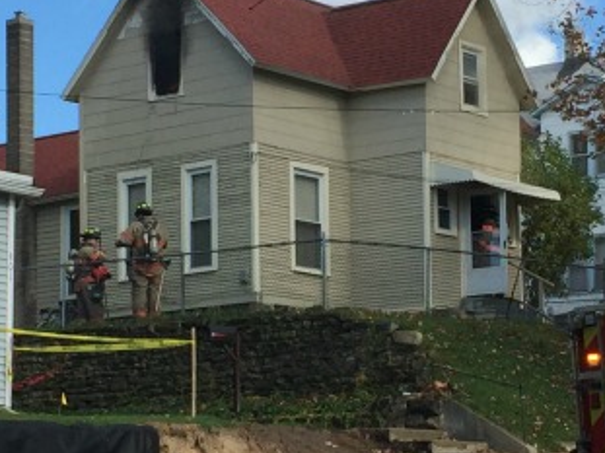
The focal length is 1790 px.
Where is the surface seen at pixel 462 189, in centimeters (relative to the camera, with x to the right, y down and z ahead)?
(305, -71, 3430)

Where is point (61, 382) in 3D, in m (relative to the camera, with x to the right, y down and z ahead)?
(-3.90, 2.52, 29.20)

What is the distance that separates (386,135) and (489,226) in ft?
8.52

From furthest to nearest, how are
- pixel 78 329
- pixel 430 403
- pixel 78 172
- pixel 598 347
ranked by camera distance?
pixel 78 172 → pixel 78 329 → pixel 430 403 → pixel 598 347

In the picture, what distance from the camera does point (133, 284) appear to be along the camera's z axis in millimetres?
30876

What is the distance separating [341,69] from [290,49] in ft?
4.00

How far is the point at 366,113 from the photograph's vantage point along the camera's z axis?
34.2 m

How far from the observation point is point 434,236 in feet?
110

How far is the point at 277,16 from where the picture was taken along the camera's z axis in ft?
115

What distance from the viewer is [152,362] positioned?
28521mm

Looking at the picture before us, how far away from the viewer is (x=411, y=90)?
33649mm

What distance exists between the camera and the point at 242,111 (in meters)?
32.5

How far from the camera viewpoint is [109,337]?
96.7ft

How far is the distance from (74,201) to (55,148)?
5.02 meters

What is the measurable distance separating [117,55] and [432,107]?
245 inches

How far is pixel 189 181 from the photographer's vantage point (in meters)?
33.3

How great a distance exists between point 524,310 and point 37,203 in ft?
39.1

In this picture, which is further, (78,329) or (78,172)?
(78,172)

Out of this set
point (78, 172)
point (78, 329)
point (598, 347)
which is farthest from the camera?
point (78, 172)

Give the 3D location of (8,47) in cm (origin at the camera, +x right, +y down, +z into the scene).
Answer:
(-619, -377, 3822)

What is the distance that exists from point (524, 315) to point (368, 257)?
305 cm

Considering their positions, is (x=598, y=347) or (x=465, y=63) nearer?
(x=598, y=347)

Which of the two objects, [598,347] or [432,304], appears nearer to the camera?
[598,347]
